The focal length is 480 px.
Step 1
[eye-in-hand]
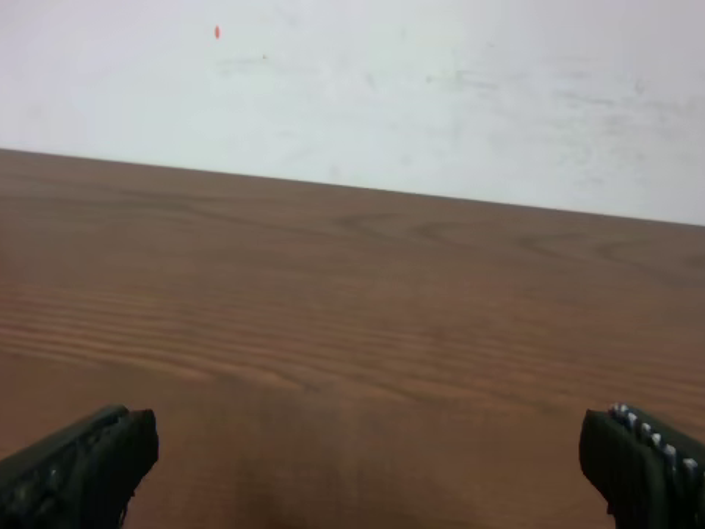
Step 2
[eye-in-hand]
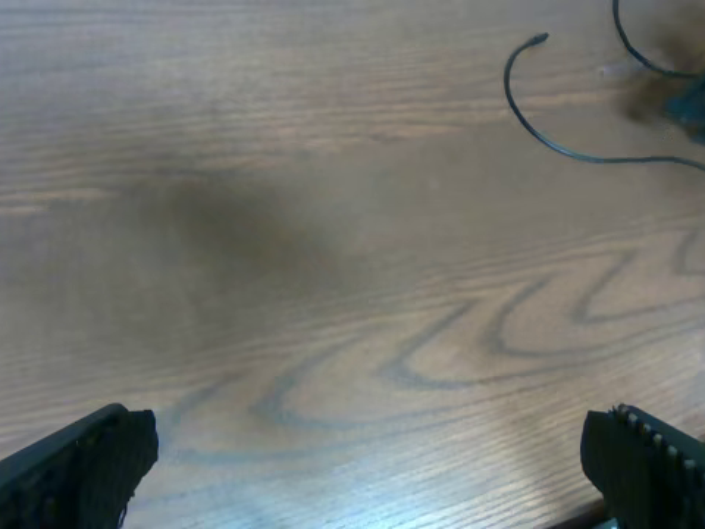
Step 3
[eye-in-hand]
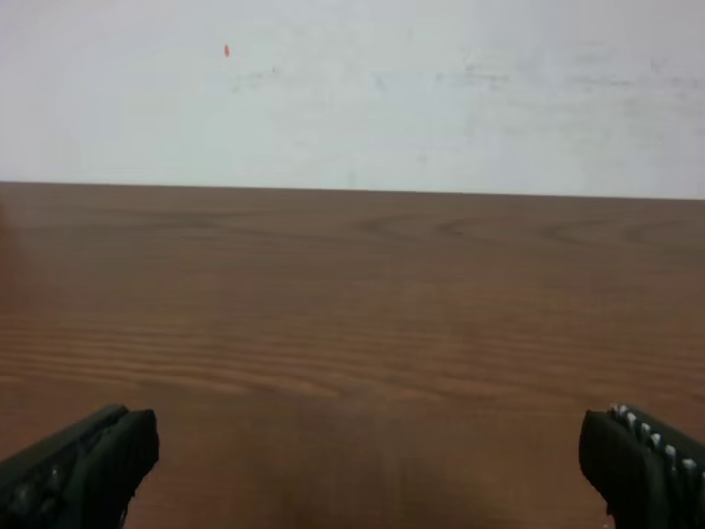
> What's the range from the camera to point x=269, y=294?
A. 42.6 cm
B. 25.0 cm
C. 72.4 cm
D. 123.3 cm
A
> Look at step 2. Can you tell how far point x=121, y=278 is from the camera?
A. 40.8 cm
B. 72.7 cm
A
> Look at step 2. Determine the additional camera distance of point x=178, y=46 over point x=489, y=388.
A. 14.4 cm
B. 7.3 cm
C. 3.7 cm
B
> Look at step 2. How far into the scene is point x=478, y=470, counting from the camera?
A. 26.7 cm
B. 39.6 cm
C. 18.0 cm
B
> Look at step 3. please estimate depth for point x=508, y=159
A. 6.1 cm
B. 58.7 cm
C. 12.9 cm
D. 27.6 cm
B
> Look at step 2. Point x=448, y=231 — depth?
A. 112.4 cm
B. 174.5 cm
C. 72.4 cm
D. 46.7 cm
D
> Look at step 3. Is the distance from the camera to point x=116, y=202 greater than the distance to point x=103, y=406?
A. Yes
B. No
A
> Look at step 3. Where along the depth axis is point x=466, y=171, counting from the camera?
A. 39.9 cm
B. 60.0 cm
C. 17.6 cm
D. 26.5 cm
B
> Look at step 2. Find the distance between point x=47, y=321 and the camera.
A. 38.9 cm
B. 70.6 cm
A
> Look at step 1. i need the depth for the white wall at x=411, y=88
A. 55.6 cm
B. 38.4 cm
A
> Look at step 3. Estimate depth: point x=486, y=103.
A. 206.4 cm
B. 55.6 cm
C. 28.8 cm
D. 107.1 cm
B
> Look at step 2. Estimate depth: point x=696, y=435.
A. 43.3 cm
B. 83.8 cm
A
